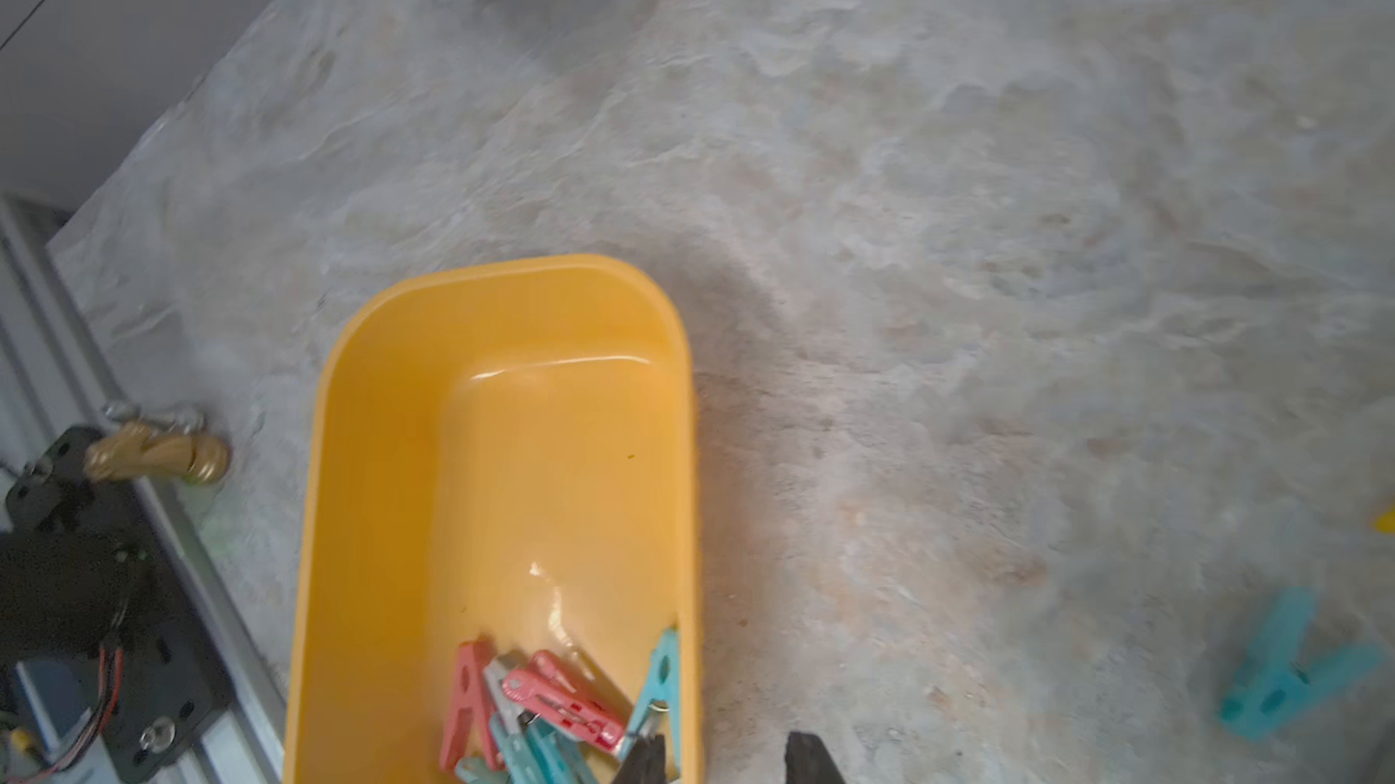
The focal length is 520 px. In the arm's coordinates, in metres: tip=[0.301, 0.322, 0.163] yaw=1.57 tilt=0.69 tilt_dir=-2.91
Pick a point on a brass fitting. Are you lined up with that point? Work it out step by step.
Brass fitting: pixel (157, 452)
Where the gripper would land if lowered straight down: (787, 651)
Offset right in the image ~ -0.343 m
Offset up in the image ~ 0.091 m
Image right, in the arm's axes = (cos(yaw), sin(yaw)) = (cos(1.57), sin(1.57)) = (0.001, 1.000)
Image up, in the arm's axes = (-sin(yaw), cos(yaw)) = (-1.000, 0.001)
Move = offset right * image right + offset up * image up = -0.343 * (0.001, 1.000) + 0.091 * (-1.000, 0.001) = (-0.091, -0.343) m
Target = tip + move = (0.301, 0.322) + (-0.091, -0.343) = (0.210, -0.021) m
Length of the move = sqrt((-0.091)**2 + (-0.343)**2) = 0.355 m
Lined up (within 0.02 m)? 0.355 >= 0.02, so no
